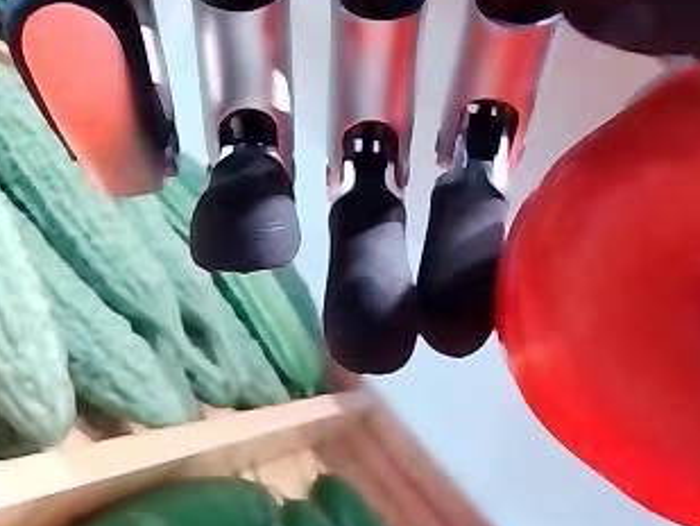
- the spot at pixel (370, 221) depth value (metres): 0.128
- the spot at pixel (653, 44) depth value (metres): 0.073
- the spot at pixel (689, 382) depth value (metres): 0.076
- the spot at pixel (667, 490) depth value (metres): 0.087
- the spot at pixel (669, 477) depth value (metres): 0.086
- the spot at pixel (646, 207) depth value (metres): 0.074
